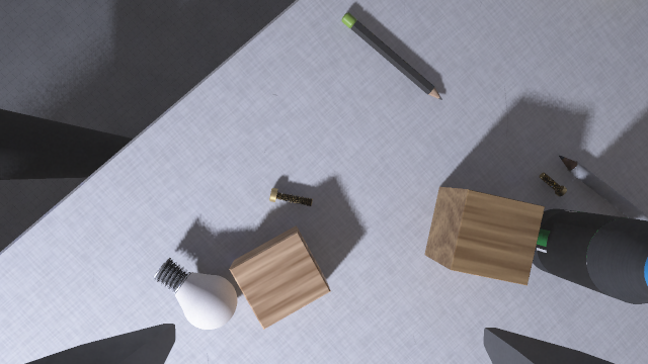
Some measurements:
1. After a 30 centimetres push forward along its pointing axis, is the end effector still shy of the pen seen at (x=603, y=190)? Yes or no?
No.
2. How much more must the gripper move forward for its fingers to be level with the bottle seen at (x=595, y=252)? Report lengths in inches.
3.6
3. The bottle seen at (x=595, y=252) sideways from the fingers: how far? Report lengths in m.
right by 0.147
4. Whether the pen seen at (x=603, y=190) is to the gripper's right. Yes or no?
Yes.
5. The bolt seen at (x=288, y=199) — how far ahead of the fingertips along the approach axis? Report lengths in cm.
14.0
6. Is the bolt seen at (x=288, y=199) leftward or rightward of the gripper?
left
